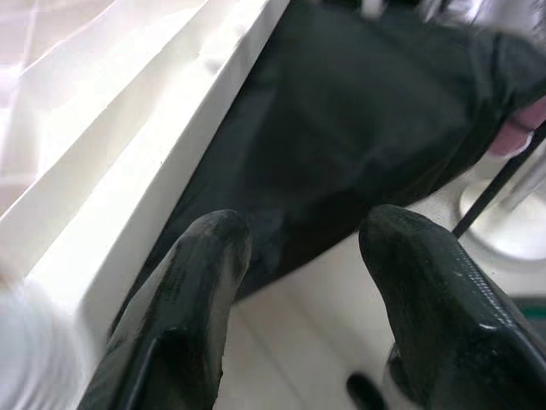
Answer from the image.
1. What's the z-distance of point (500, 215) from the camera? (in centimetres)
Around 90.3 cm
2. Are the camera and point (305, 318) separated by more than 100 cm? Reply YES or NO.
NO
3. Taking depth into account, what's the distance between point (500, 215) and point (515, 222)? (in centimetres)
Around 3.7 cm
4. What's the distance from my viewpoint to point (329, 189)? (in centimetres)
Around 21.4 cm
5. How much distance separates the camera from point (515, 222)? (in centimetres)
Around 89.0 cm
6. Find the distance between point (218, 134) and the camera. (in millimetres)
Around 223 mm
